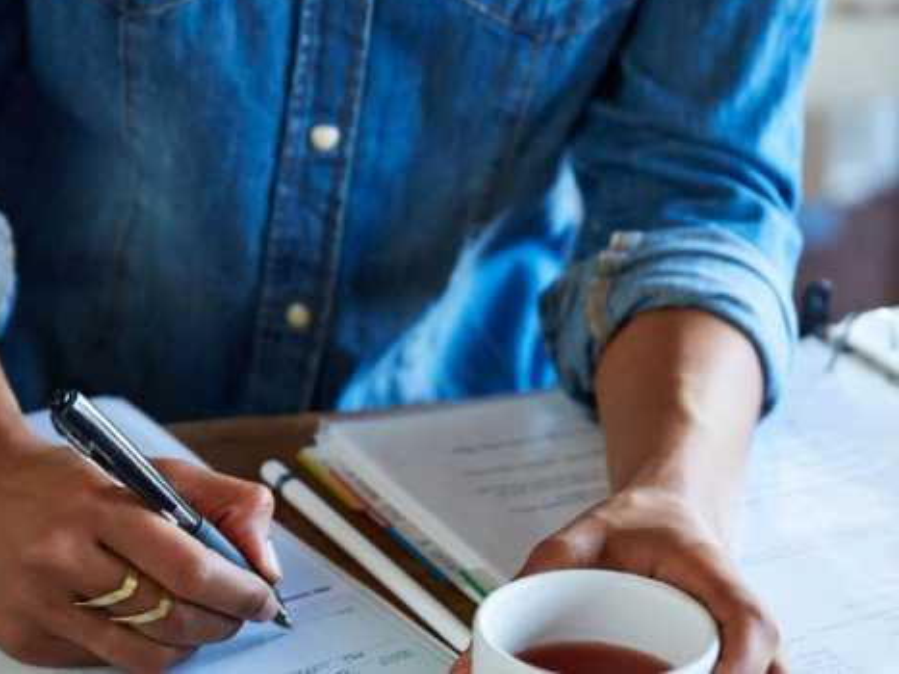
Q: Could you estimate how far the shirt cuff at (668,285) is from the camera?
A: about 1.26 metres
Q: how far away is the pen at (139,476) from the camera in this shot
A: about 1.05 metres
Q: Tell me the distance from the camera to pixel (484,68).
A: about 1.38 metres
Q: Pixel (93,432) or pixel (187,334), which one's closer?
A: pixel (93,432)
